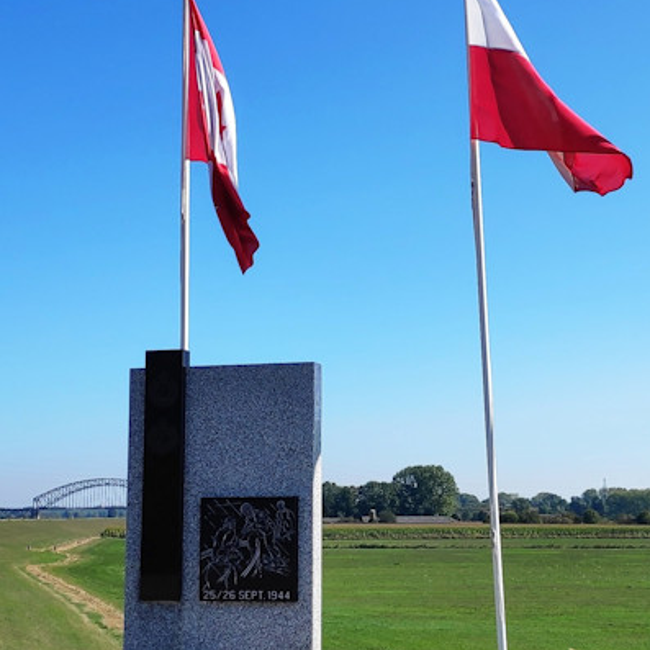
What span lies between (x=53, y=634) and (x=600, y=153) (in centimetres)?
2255

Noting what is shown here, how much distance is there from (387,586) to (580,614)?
49.1 ft

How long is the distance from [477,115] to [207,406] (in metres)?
4.24

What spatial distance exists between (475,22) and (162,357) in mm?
4982

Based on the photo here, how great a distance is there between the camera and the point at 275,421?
34.9 ft

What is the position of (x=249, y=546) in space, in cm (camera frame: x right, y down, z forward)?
(-67, 198, 1054)

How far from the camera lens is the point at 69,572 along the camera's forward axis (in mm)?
56812

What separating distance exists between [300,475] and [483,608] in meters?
32.3

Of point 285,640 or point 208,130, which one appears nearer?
point 285,640

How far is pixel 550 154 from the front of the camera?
39.9 feet

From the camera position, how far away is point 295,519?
10410mm

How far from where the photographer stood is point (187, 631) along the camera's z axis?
10579 mm

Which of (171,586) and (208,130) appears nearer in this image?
(171,586)

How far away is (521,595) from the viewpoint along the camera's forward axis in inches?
1845

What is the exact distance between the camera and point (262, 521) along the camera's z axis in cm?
1055

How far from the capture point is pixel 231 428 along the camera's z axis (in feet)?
35.4

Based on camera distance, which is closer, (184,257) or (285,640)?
(285,640)

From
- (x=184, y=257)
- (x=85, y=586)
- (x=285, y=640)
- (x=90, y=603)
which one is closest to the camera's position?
(x=285, y=640)

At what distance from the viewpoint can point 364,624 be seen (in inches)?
1308

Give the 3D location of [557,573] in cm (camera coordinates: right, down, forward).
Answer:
(1194, 1278, 6023)

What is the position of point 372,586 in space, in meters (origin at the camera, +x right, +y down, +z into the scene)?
(2.08, 11.45, 51.34)

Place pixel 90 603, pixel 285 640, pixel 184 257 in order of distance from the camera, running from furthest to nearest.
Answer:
pixel 90 603 > pixel 184 257 > pixel 285 640

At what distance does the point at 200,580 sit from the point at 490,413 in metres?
3.89
